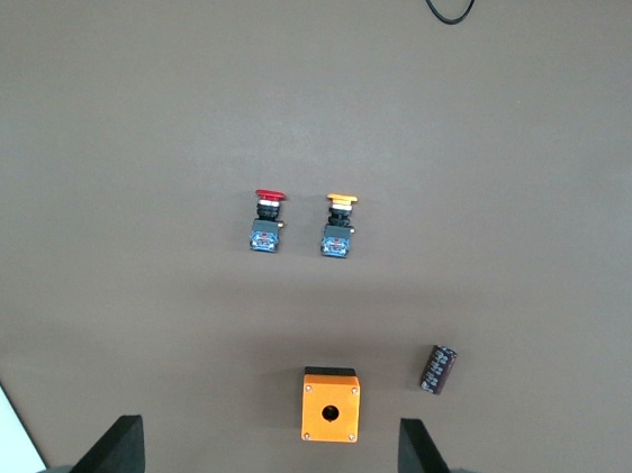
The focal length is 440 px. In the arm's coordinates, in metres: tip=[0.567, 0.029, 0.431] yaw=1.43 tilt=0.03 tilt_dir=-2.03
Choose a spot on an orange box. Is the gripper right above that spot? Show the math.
Orange box: pixel (332, 390)
Going straight down, the gripper lands at: (302, 281)
Error right in the picture ≈ 0.037 m
Error up in the picture ≈ -0.133 m
Picture right, in the arm's axes = (cos(yaw), sin(yaw)) = (cos(1.43), sin(1.43)) = (0.140, 0.990)
Picture up, in the arm's axes = (-sin(yaw), cos(yaw)) = (-0.990, 0.140)
Move = error right × picture right + error up × picture up = 0.037 × (0.140, 0.990) + (-0.133) × (-0.990, 0.140) = (0.137, 0.018) m
Goal = tip + move = (0.567, 0.029) + (0.137, 0.018) = (0.704, 0.047) m
Length of the move = √(0.137² + 0.018²) = 0.138 m
Lined up (within 0.02 m)? 0.138 ≥ 0.02, so no
